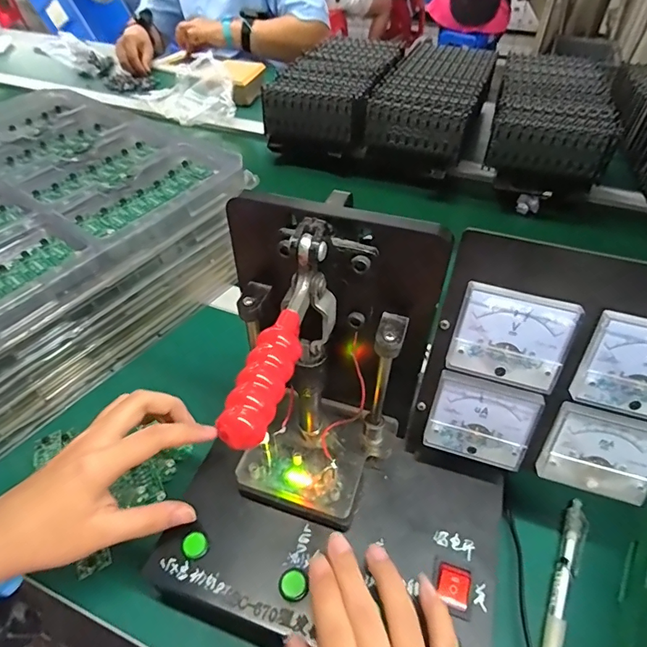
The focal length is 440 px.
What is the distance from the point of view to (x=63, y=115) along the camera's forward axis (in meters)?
0.604

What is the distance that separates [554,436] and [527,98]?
0.650m

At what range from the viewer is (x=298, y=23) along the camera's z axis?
1079mm

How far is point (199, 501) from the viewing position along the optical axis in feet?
1.022

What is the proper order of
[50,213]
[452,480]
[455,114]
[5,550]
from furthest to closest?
[455,114] → [50,213] → [452,480] → [5,550]

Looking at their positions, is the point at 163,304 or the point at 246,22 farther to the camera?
the point at 246,22

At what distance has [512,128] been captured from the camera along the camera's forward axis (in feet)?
2.170

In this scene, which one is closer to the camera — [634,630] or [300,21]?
[634,630]

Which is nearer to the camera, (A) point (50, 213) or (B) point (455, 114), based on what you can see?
(A) point (50, 213)

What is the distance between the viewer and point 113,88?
1003 millimetres

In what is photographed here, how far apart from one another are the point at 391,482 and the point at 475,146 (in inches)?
29.46

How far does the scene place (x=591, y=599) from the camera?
1.090 ft

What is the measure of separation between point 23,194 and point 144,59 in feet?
2.498

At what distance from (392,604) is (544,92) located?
0.811 m

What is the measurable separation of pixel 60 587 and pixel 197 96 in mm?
870

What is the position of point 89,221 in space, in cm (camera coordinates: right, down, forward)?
(-23.7, -10.3, 44.7)

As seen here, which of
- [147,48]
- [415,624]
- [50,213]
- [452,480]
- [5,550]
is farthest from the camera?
[147,48]

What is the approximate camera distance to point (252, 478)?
0.298 m

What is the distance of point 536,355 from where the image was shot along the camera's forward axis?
272 mm

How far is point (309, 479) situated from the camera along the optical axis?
30.6 cm

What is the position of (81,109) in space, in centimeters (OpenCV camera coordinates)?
(-33.0, -29.2, 60.4)

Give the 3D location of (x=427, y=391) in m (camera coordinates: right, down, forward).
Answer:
(0.073, 0.047, 0.310)

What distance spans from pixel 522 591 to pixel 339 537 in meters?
0.159
